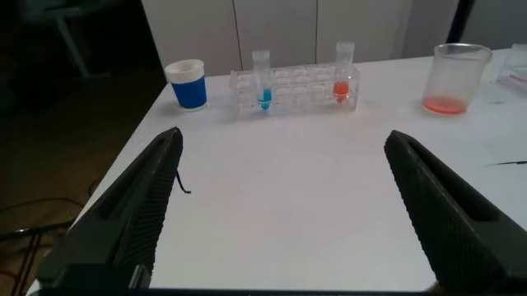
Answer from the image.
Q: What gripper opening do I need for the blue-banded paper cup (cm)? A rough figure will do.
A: 6 cm
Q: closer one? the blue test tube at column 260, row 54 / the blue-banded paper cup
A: the blue test tube
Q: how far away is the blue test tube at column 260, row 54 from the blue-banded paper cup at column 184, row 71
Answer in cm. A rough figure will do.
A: 19 cm
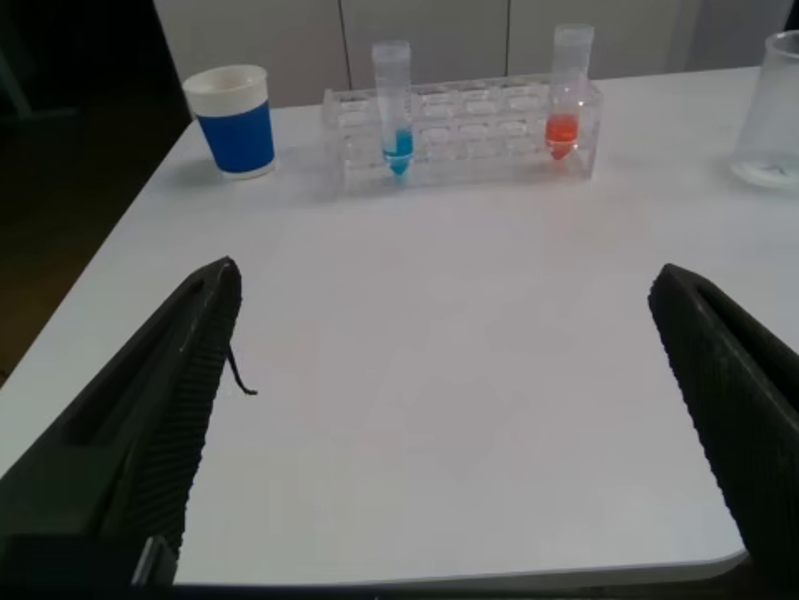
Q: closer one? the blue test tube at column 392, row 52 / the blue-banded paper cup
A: the blue test tube
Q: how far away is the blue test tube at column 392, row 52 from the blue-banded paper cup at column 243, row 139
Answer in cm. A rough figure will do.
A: 17 cm
